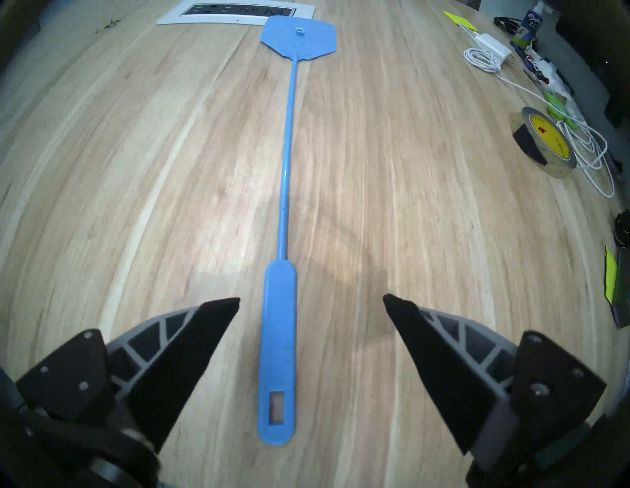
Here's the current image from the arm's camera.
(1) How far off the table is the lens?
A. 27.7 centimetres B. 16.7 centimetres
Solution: B. 16.7 centimetres
